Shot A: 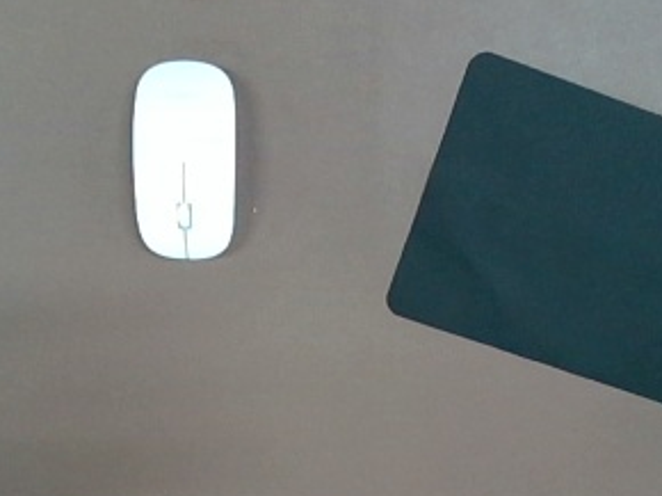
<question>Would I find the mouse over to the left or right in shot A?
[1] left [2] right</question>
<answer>1</answer>
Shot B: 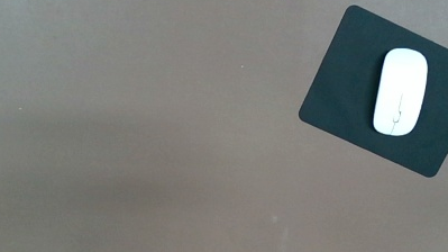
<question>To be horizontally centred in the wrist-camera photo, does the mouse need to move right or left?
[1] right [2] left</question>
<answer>2</answer>
